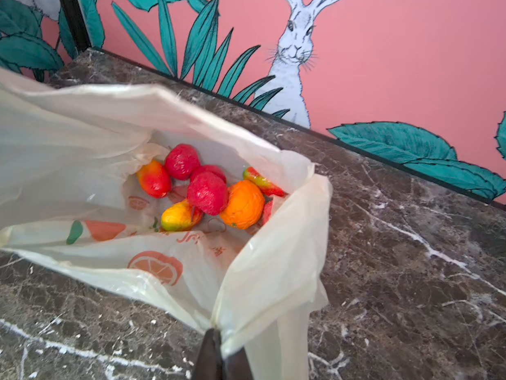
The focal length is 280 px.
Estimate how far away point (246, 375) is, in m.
0.071
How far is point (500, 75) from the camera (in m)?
0.408
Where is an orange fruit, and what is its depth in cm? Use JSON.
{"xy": [242, 212], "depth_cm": 39.3}
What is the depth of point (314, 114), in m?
0.586
